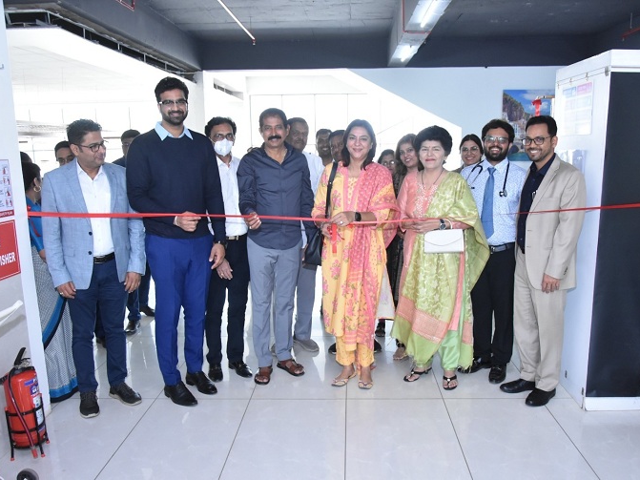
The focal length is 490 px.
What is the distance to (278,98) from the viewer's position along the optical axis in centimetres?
1342

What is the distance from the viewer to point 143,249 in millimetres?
2993

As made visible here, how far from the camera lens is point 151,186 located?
2.81 metres

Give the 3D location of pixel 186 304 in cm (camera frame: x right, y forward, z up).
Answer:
(-81, 300, -39)

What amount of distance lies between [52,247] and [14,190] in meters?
0.35

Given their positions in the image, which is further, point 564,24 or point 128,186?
point 564,24

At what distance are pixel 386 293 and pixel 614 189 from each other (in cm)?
144

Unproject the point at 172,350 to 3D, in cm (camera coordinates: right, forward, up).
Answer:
(-88, 296, -66)

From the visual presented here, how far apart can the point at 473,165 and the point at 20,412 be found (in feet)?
9.85

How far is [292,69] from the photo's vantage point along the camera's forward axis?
9.03 m

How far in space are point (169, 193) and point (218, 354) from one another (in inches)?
46.5

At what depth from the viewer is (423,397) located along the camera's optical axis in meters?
2.99

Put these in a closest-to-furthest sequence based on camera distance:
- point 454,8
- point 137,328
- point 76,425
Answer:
1. point 76,425
2. point 137,328
3. point 454,8

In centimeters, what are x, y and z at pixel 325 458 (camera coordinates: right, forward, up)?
(3, 240, -106)

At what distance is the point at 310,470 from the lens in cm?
231

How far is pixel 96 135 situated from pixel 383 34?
23.1ft

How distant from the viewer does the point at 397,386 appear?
3.16 metres

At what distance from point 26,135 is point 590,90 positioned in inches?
435

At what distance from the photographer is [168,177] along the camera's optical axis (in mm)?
2795

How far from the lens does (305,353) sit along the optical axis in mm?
3720

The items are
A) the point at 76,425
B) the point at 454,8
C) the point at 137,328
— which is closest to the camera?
the point at 76,425

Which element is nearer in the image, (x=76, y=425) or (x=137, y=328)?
(x=76, y=425)
